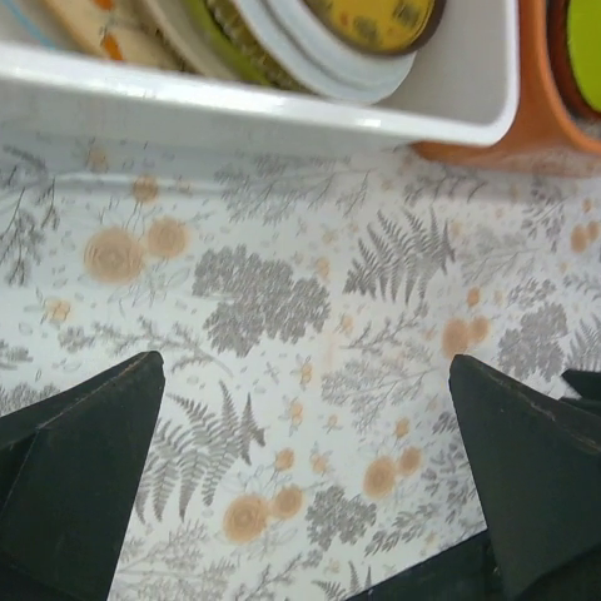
[request] Horizontal alignment with the white plastic bin located at x=458, y=97 requires moving which way, left or right? Return JSON.
[reply] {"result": "right"}
[request] Is the fingertip distance to the plate located at x=361, y=69 shorter than 10 cm? Return JSON.
[reply] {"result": false}
[request] Quick check: fingertips to the white plastic bin located at x=458, y=97, along the approach axis, how far in cm? Return JSON.
[reply] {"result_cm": 25.2}
